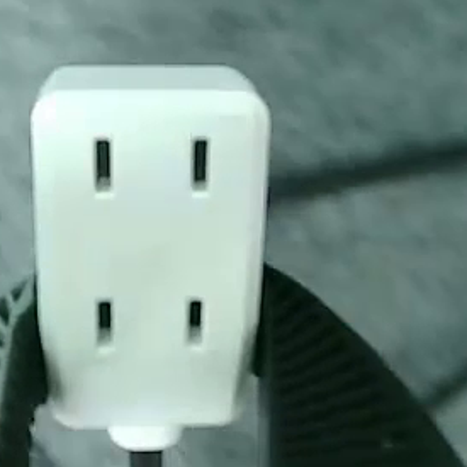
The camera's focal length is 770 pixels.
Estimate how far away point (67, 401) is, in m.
0.11
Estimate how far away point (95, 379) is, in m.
0.11
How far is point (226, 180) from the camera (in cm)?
10.1
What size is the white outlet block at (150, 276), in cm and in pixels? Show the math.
Actual size ≈ 5.8 cm
Opposite edges: (150, 67), (150, 450)
Apparent size = 450 - 67 = 383 px
